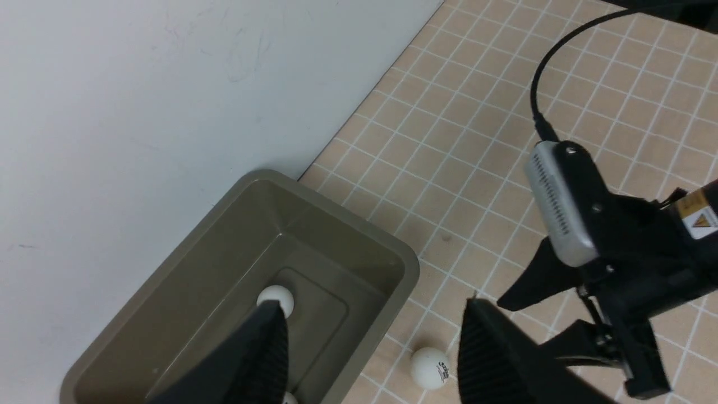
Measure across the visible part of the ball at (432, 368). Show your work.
True size ~ 3.6 cm
Edges: (410, 368), (448, 368)
Size in pixels = 448 - 410 = 38 px
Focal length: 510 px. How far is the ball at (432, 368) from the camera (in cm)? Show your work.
Distance = focal length * true size / size in pixels = 510 * 3.6 / 38 = 48.3 cm
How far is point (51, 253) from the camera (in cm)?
39.7
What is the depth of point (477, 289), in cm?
56.7
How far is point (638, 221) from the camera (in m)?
0.290
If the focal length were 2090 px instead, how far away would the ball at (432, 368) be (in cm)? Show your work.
Distance = focal length * true size / size in pixels = 2090 * 3.6 / 38 = 198.0 cm
